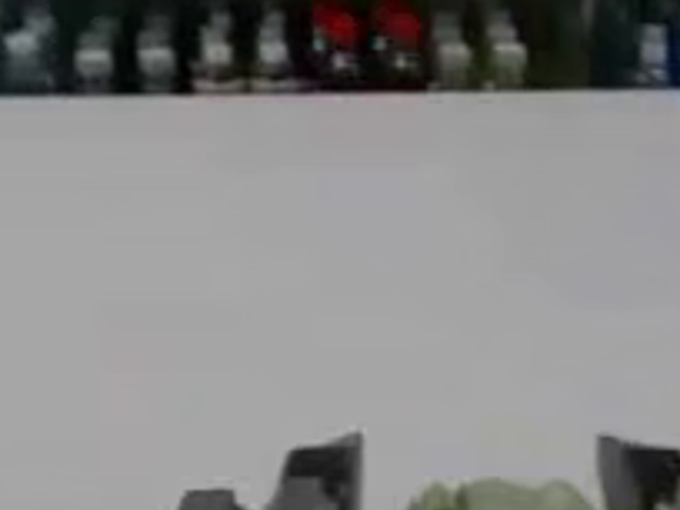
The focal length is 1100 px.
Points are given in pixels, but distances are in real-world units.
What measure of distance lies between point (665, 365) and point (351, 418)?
0.394 feet

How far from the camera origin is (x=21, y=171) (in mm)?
534

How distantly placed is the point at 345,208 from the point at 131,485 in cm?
19.0

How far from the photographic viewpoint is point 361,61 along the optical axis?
4.459 feet

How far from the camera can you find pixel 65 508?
1.133 ft

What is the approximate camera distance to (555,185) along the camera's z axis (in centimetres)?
52.4

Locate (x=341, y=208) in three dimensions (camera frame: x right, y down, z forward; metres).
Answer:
(0.002, -0.022, 0.506)

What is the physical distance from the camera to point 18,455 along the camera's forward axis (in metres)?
0.366

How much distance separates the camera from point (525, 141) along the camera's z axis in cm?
56.3

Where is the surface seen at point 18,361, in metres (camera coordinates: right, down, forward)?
(-0.115, 0.038, 0.410)

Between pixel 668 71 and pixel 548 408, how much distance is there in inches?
43.44

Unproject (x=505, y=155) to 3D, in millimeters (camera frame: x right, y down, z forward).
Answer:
(84, -50, 549)

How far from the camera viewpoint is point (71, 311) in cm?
43.6

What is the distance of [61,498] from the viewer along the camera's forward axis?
35.0cm

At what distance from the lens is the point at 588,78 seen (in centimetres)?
124.8

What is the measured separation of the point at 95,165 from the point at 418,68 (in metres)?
0.857
